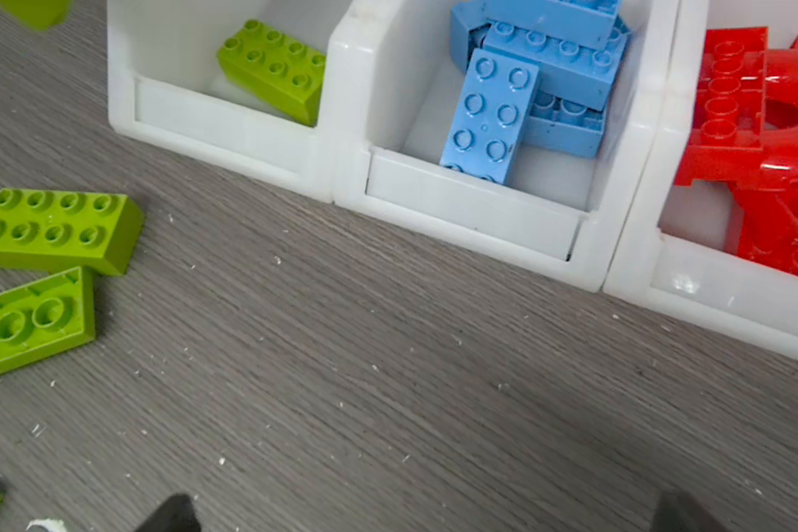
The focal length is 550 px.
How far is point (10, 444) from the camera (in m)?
0.225
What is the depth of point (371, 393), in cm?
23.0
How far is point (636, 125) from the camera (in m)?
0.199
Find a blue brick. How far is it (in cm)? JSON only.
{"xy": [501, 80], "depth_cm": 25.1}
